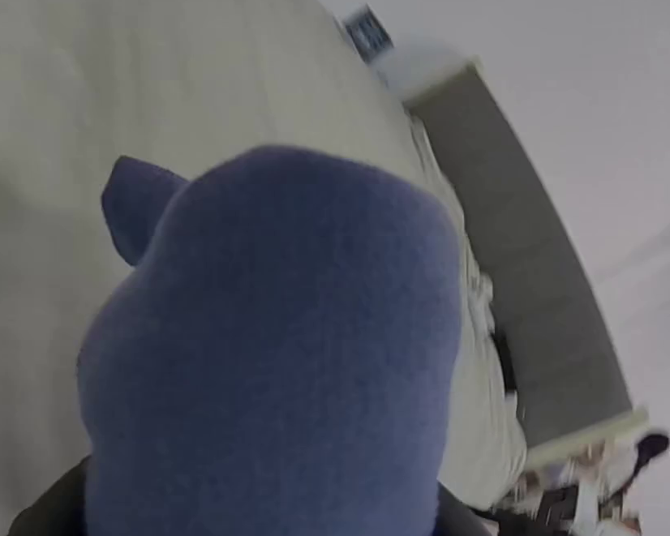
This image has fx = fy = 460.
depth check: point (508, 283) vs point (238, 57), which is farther point (508, 283)
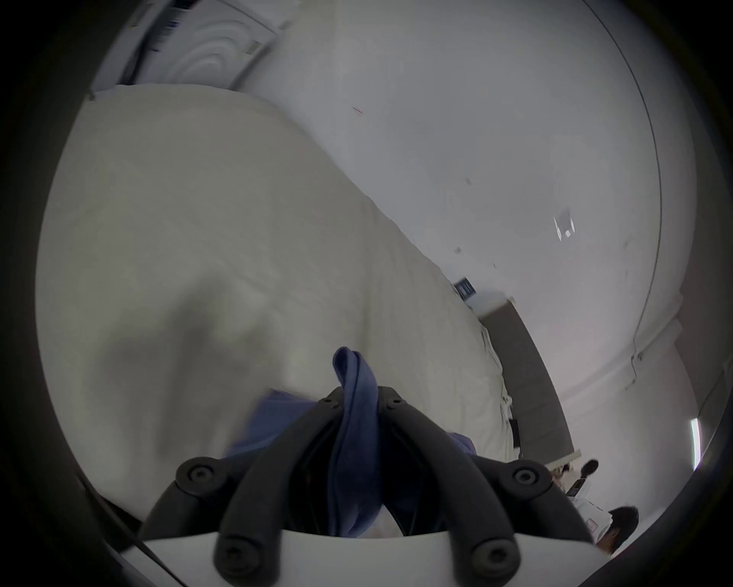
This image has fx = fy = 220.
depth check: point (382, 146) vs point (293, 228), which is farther point (382, 146)
